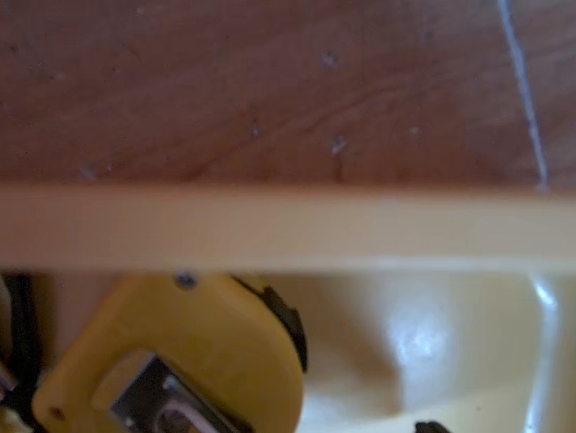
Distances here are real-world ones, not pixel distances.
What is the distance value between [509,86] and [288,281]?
7.0 centimetres

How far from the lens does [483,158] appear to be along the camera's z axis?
100mm

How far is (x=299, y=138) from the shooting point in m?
0.092

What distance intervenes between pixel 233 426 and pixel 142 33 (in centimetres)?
8.9

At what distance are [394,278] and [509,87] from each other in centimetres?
5.1

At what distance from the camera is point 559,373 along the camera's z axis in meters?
0.116

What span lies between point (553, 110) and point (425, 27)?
0.038 meters

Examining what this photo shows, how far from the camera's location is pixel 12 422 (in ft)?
0.296

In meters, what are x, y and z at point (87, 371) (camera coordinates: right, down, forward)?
(-0.046, 0.033, 0.073)

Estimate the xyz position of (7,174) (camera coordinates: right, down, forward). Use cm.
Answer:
(-7.4, -1.1, 8.3)

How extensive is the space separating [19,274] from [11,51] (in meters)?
0.053

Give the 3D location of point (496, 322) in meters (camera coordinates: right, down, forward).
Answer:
(0.058, 0.029, 0.110)

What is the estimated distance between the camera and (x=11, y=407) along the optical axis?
0.280 feet

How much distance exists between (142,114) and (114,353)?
0.054m

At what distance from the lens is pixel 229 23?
8.5 centimetres

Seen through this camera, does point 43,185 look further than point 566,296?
No

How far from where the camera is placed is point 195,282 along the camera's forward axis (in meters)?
0.073

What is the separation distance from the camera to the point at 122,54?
8.2cm

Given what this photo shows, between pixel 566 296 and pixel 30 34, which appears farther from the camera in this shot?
pixel 566 296

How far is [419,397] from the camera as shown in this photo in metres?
0.112
